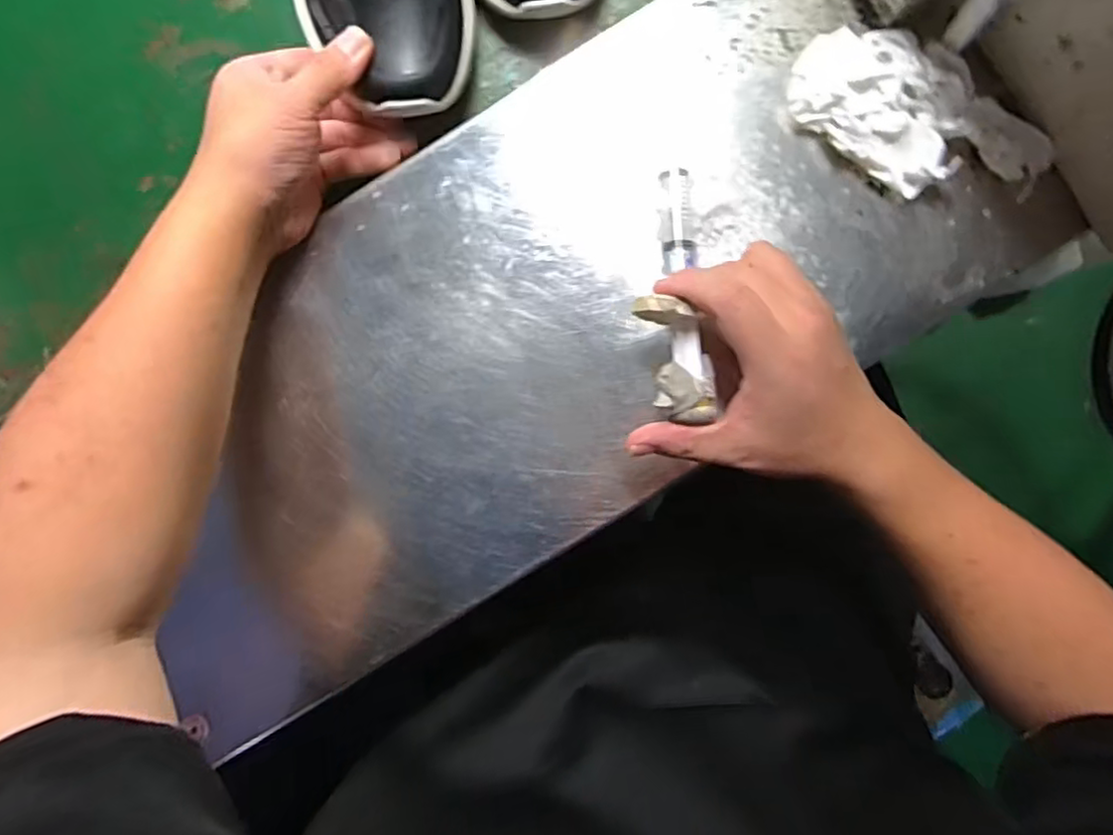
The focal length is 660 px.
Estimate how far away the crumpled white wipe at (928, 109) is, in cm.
35.5
